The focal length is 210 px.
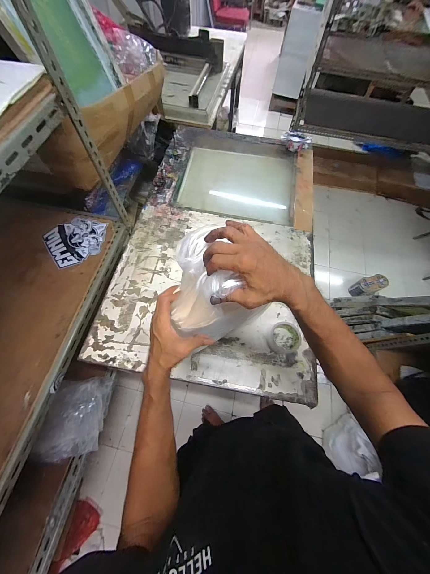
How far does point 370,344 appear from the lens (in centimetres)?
108.4

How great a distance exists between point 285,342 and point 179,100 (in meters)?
1.424

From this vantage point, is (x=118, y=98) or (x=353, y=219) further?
(x=353, y=219)

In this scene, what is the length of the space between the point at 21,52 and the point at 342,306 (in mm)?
1827

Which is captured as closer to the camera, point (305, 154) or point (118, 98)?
point (118, 98)

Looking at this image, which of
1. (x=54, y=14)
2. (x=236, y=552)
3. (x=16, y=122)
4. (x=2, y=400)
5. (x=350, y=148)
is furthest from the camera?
(x=350, y=148)

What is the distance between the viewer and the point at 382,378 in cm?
31.6

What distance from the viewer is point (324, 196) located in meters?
1.896

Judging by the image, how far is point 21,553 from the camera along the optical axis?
681 mm

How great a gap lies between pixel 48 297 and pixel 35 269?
0.350 ft

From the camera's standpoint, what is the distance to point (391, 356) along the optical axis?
3.248 feet

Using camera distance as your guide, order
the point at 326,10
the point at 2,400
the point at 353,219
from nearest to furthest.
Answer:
the point at 2,400
the point at 326,10
the point at 353,219

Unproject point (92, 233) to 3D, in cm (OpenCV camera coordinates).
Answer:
(-44.0, -19.0, 75.2)

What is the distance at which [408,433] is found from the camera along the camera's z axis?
0.278 metres

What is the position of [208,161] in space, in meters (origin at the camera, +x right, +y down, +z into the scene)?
(-0.029, -0.604, 1.012)

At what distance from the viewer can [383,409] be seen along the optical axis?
0.296 m

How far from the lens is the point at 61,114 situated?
0.451 m

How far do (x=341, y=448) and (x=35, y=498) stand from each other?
1.292 m

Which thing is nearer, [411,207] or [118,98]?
[118,98]

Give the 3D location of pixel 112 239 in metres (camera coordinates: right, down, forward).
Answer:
(-0.368, -0.169, 0.753)

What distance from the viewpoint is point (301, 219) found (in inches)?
34.66

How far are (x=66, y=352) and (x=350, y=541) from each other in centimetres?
74.9

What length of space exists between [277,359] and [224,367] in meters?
0.167
